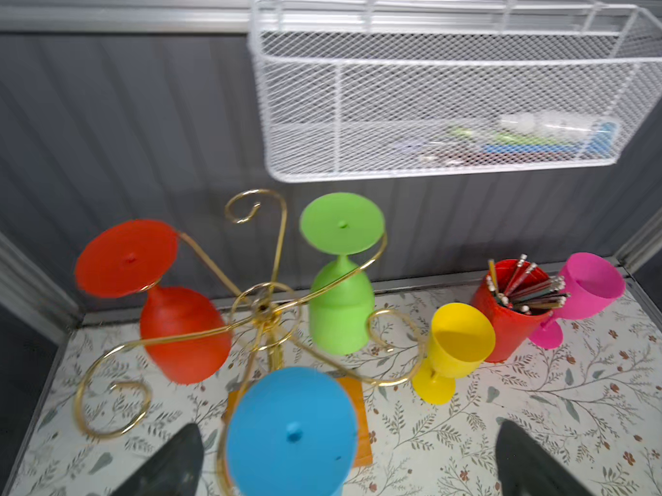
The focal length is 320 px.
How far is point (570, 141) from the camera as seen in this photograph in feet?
1.098

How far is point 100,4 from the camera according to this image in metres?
0.295

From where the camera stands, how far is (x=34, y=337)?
0.586m

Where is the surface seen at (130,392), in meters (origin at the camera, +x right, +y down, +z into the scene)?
(-0.323, 0.220, 0.540)

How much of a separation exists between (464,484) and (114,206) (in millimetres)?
631

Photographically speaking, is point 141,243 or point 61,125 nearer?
point 141,243

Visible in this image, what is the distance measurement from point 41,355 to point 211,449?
0.362m

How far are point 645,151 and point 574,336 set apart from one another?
0.326 meters

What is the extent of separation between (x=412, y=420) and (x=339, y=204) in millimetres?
378

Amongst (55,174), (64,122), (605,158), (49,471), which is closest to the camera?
(605,158)

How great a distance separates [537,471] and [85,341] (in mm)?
717

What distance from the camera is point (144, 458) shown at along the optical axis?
18.97 inches

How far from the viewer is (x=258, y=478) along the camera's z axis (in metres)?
0.175

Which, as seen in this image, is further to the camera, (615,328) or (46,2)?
(615,328)

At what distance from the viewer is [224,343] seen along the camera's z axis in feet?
1.233

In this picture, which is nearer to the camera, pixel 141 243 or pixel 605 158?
pixel 141 243

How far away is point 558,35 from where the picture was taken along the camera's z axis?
1.107 feet

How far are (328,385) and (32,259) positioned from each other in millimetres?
575

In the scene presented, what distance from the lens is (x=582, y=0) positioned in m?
0.327

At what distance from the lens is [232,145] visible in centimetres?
43.6

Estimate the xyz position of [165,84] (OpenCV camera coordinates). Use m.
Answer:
(-0.182, -0.169, 0.374)

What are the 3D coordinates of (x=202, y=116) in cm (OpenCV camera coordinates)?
(-15.3, -14.7, 40.4)

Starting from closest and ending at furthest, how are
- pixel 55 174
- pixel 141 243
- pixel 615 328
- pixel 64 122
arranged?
pixel 141 243 < pixel 64 122 < pixel 55 174 < pixel 615 328
